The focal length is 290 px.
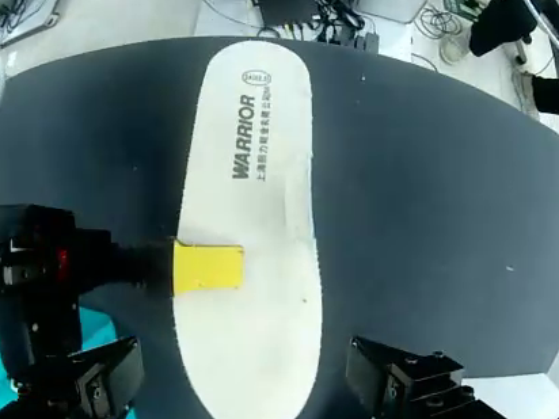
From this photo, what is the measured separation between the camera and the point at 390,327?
0.31 meters

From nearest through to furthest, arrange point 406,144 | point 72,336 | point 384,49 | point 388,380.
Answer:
point 388,380, point 72,336, point 406,144, point 384,49

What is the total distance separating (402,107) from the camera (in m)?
0.28

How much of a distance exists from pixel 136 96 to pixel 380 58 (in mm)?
284

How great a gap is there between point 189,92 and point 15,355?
29.5cm

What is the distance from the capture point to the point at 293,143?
15.8 centimetres

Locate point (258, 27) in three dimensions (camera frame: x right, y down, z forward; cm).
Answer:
(-5.2, -66.0, 88.4)

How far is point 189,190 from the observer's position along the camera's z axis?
0.15 m

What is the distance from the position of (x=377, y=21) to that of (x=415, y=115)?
861 millimetres

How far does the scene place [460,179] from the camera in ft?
0.93

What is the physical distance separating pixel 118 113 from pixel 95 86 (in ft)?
0.21

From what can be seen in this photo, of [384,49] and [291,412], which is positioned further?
[384,49]

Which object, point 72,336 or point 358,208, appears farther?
point 358,208

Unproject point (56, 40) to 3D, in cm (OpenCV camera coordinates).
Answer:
(-114.1, -98.9, 99.3)

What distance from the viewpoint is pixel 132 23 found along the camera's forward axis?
0.97m

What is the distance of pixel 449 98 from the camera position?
0.899ft

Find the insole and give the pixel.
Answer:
(257,250)

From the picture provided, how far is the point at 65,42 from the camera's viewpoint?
3.262 ft
